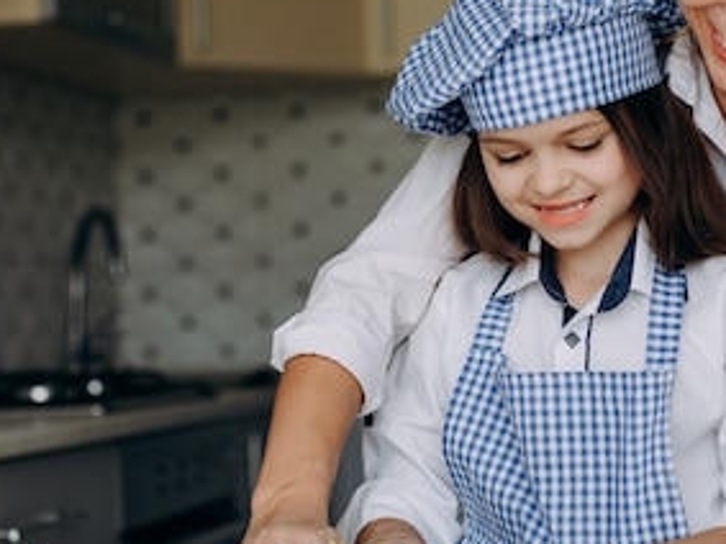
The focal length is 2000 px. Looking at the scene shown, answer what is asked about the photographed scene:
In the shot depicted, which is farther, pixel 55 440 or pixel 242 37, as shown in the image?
pixel 242 37

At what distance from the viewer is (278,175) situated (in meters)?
4.17

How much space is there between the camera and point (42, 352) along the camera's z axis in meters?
3.91

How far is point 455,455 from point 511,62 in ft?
1.13

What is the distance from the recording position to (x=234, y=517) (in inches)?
129

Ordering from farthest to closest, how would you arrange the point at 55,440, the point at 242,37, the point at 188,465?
the point at 242,37, the point at 188,465, the point at 55,440

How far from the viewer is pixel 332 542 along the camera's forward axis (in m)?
1.47

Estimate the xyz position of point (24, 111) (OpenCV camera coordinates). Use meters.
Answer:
(-0.64, -0.30, 3.84)

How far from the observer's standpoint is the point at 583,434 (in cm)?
163

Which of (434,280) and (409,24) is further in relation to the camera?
(409,24)

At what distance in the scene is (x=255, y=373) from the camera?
373 cm

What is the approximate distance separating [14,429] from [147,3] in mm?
1285

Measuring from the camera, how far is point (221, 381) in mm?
3869

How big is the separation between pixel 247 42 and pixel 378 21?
0.29 meters

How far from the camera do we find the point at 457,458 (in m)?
1.72

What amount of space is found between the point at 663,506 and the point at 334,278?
1.28ft

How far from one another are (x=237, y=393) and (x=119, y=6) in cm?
69

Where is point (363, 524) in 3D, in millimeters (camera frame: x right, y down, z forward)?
(0, 216, 1713)

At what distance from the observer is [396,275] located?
1.83 m

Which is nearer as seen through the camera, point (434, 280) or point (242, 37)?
point (434, 280)

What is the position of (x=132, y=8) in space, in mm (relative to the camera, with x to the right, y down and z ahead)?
(-399, -455, 3490)

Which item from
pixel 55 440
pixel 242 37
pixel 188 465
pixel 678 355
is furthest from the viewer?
pixel 242 37
